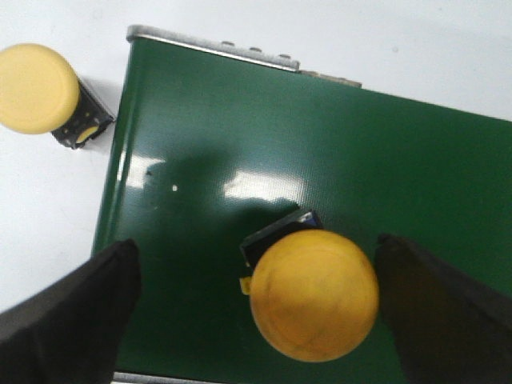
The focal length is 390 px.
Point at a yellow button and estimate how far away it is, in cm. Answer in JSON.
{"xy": [40, 91], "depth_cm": 17.1}
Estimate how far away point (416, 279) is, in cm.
9.5
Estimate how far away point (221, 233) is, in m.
0.185
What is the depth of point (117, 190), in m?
0.180
